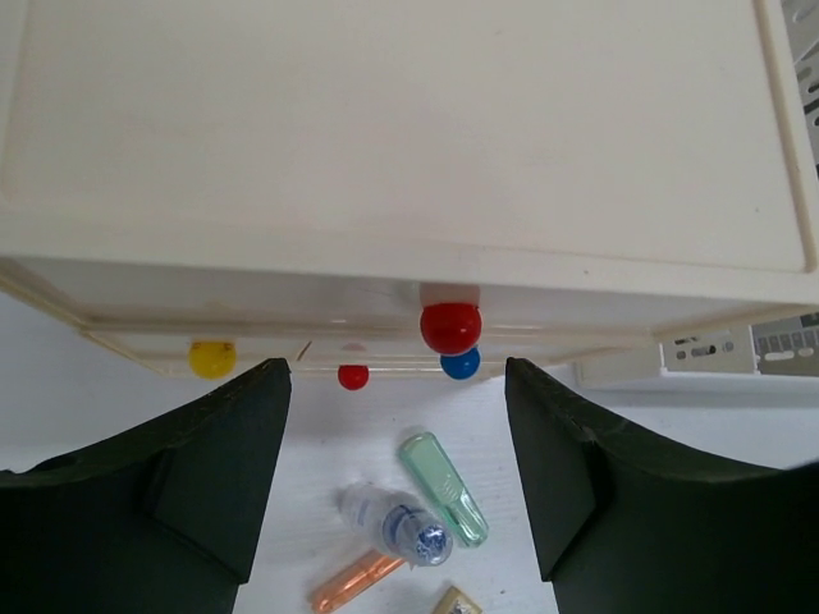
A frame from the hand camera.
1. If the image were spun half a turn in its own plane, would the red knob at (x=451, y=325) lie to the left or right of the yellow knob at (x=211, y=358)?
left
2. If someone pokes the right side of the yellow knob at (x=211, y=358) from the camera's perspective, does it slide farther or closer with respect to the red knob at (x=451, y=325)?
farther
